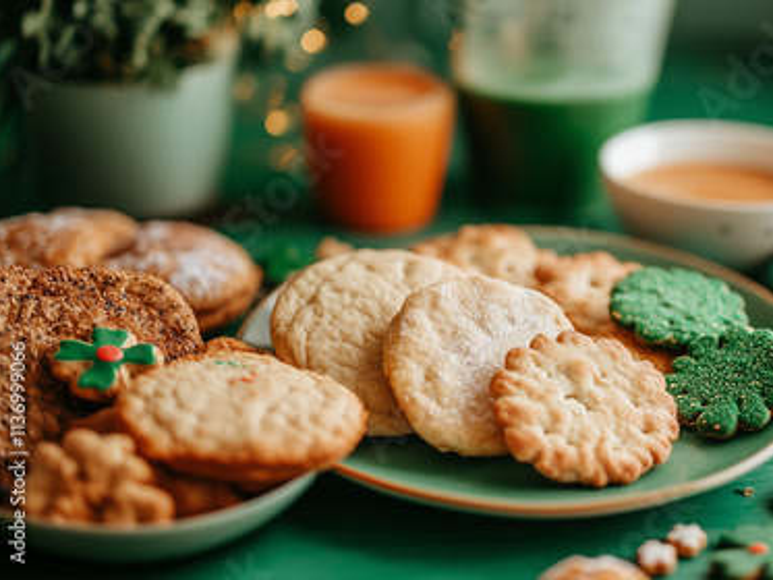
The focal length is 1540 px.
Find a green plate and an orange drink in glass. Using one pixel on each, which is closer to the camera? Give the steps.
Green plate: at (575, 500), depth ~ 57.3 cm
Orange drink in glass: at (378, 143), depth ~ 80.0 cm
Compare the depths: 57.3 < 80.0
Closer to the camera: green plate
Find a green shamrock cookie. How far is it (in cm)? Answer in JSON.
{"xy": [674, 305], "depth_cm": 67.4}
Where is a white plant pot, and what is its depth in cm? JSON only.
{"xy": [137, 141], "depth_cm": 77.4}
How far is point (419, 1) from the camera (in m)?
1.028
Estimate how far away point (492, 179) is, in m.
0.860
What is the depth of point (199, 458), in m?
0.544
